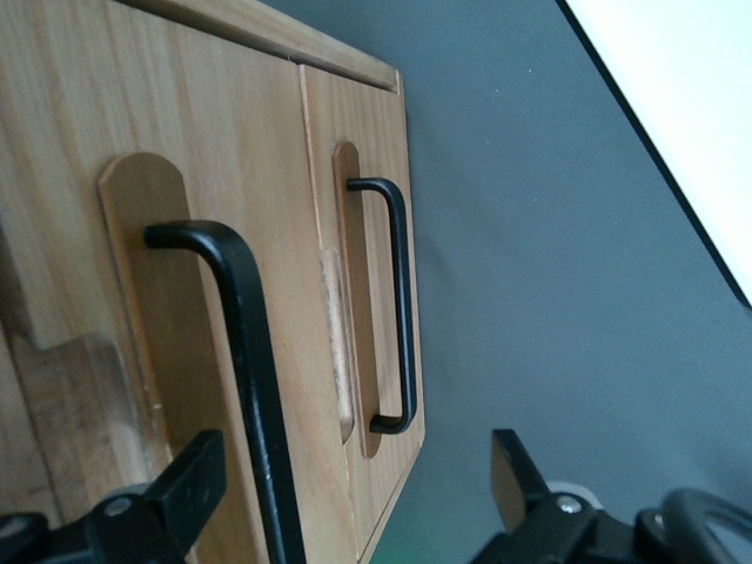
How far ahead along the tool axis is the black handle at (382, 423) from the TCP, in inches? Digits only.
6
